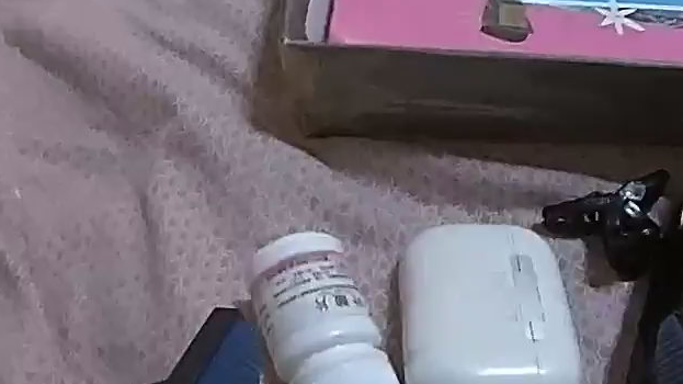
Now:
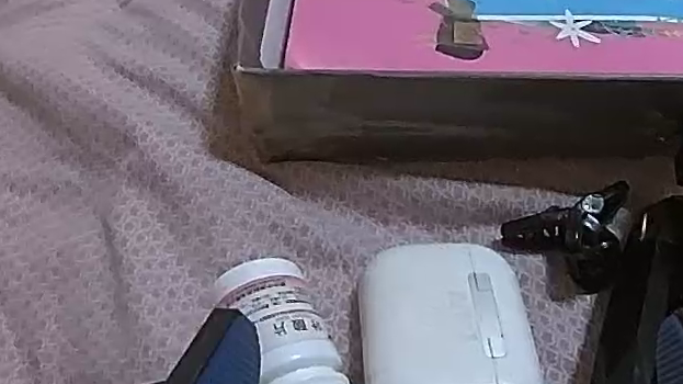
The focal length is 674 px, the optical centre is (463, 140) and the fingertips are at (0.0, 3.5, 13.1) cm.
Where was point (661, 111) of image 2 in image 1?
out of view
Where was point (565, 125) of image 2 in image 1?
[607, 111]
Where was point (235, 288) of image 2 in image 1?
[275, 262]
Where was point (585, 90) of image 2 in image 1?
[628, 77]
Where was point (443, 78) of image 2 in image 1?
[487, 59]
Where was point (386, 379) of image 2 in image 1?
[424, 358]
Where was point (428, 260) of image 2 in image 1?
[469, 240]
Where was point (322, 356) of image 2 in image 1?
[363, 332]
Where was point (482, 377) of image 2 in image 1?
[522, 360]
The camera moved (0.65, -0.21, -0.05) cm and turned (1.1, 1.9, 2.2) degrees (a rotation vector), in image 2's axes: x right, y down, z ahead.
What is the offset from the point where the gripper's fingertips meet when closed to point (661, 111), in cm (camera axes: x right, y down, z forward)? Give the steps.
Match in image 1: out of view, so can't triangulate
Depth by eye ~ 20.1 cm
Right of the camera ~ 6.1 cm
Down from the camera ~ -0.9 cm
Offset = (right, down, depth) - fingertips = (6.1, -0.9, 20.1) - (0.0, 3.5, 13.1) = (6.1, -4.4, 7.0) cm
Would closing now pinch that exact spot? no
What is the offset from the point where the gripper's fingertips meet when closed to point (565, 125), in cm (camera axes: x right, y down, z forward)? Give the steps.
Match in image 1: (607, 111)
Lens distortion: too large to triangulate
Depth by eye ~ 20.3 cm
Right of the camera = (x - centre x) * depth / focal length = (565 - 463) * 20.3 / 674 = 3.1 cm
Down from the camera = (y - centre y) * depth / focal length = (125 - 140) * 20.3 / 674 = -0.5 cm
Offset = (right, down, depth) - fingertips = (3.1, -0.5, 20.3) - (0.0, 3.5, 13.1) = (3.1, -4.0, 7.2) cm
Would closing now pinch that exact spot? no
